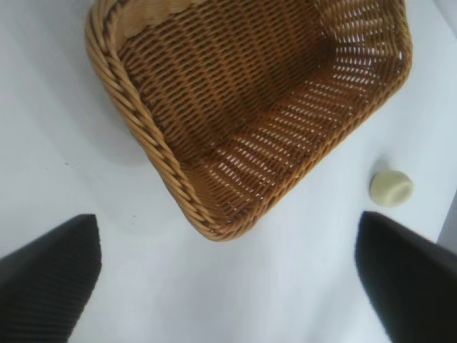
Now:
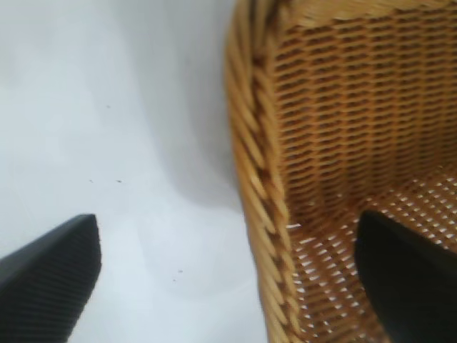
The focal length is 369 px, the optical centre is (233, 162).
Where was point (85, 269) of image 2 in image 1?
on the gripper
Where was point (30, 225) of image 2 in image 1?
[5, 207]
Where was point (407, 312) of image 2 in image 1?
on the gripper
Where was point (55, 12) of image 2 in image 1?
out of view
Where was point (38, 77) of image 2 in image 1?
out of view
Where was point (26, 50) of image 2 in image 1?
out of view
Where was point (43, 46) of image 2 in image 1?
out of view
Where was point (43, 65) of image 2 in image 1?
out of view
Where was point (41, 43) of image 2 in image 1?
out of view
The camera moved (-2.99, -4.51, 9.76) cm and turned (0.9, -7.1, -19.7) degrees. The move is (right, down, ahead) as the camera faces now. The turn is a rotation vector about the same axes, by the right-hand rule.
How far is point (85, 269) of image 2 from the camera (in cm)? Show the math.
In image 1: it moves with the camera, so can't triangulate
Depth ~ 11.2 cm
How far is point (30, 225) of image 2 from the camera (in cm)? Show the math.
In image 1: (5, 207)
Lens distortion: small
Without the rotation = (5, 207) rotated by (-0.9, 7.1, 19.7) degrees = (61, 143)
Disparity in y = 143 - 225 = -82 px
Pixels from centre = 143 - 162 = -19 px
Depth = (focal length * move down - pixels from centre * move ahead) / disparity = (369 * (-4.51) - (-19) * 9.76) / (-82) = (-1664.19 - (-185.44)) / (-82) = -1478.75 / (-82) = 18.0 cm
